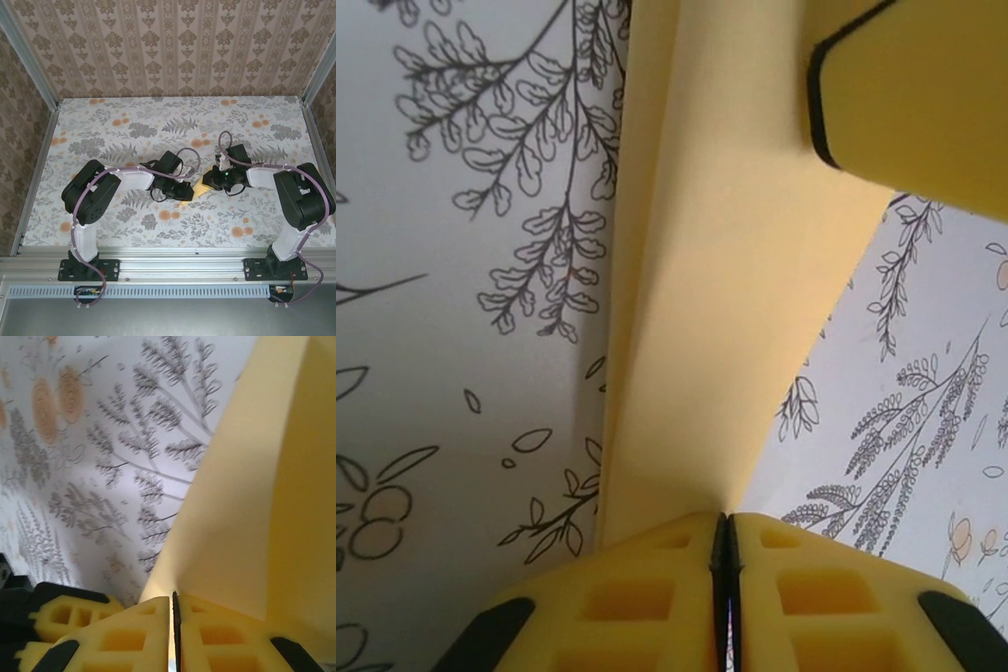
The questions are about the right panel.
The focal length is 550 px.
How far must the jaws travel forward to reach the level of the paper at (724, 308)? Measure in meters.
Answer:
0.007 m
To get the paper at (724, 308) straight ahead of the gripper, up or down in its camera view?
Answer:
up
